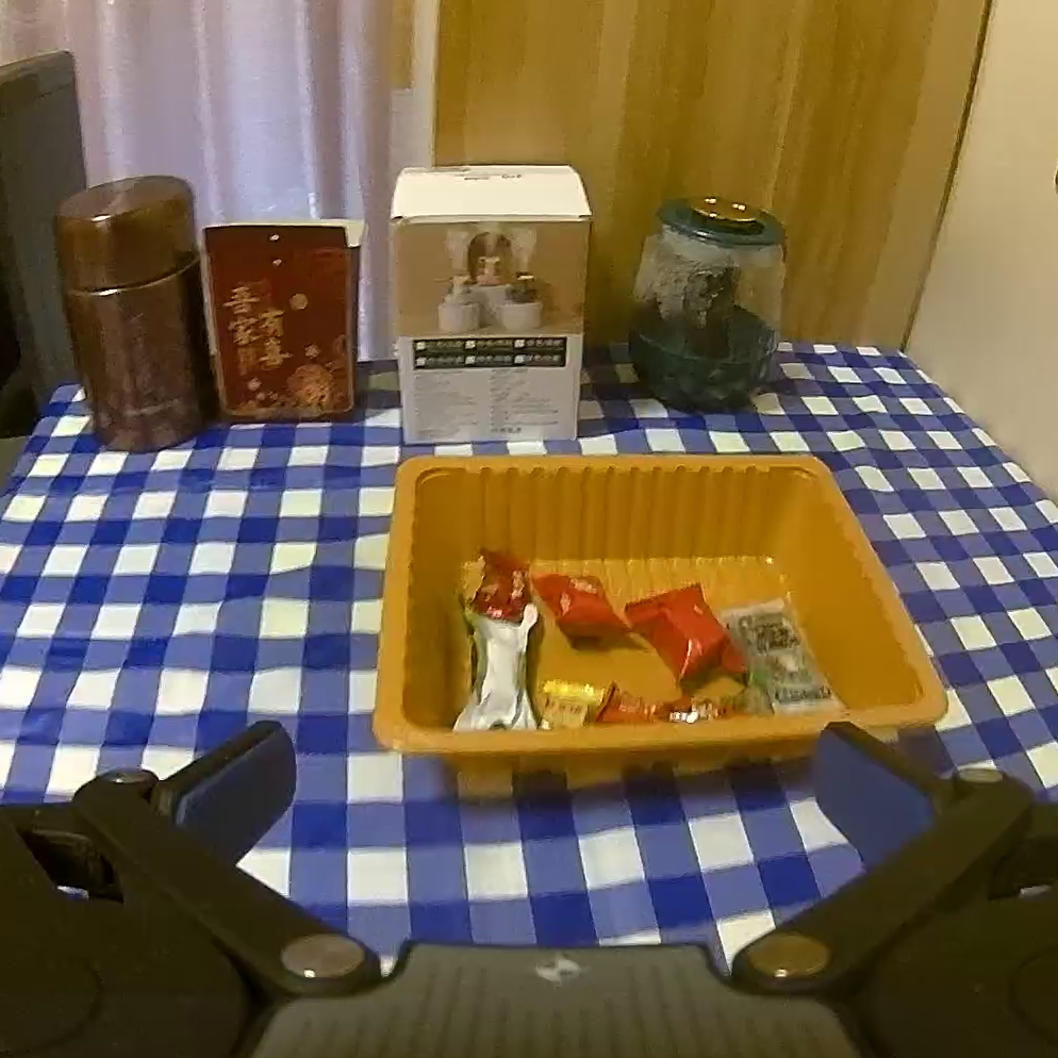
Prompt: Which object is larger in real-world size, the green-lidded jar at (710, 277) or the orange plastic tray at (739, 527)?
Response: The orange plastic tray

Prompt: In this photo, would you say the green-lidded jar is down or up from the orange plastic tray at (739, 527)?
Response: Up

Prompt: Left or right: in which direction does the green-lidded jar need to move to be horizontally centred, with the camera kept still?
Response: Left

